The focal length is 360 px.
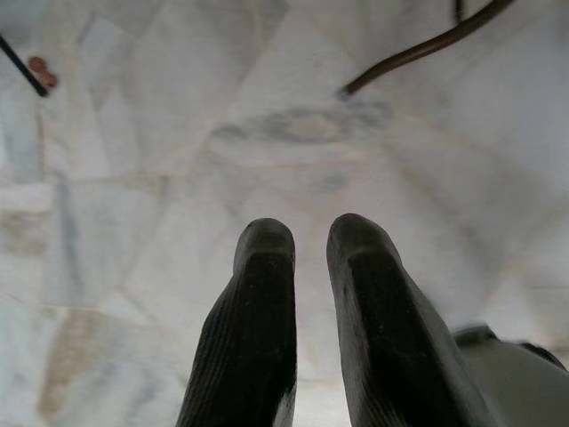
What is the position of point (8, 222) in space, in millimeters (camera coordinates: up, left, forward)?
(-24, 743, 956)

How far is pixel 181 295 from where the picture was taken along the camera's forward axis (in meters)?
0.783

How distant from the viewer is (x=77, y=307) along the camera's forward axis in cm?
85.5

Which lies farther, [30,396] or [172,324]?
[30,396]

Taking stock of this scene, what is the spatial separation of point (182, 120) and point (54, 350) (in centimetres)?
63.0

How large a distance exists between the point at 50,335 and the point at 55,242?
0.226 metres

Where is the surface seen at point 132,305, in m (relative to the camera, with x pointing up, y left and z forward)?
(-0.208, 0.351, 0.816)

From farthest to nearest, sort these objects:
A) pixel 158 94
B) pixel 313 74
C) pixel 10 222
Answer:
1. pixel 10 222
2. pixel 158 94
3. pixel 313 74

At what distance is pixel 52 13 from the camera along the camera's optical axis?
988 millimetres

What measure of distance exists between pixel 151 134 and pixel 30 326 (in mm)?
566

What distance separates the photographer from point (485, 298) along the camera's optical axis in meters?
0.577

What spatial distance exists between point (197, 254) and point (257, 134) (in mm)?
289

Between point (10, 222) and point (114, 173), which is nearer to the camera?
point (114, 173)

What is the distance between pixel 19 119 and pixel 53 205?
28.8cm

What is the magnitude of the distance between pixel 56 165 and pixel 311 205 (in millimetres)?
686

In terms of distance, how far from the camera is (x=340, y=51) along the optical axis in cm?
76.8

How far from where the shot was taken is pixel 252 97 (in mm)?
788

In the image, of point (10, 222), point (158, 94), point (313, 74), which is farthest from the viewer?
point (10, 222)

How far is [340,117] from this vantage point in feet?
2.358

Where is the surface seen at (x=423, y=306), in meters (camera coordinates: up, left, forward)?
(-0.016, -0.024, 0.062)

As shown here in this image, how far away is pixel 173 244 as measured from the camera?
0.799 metres

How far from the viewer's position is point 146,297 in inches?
31.79

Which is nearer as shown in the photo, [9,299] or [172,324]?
[172,324]
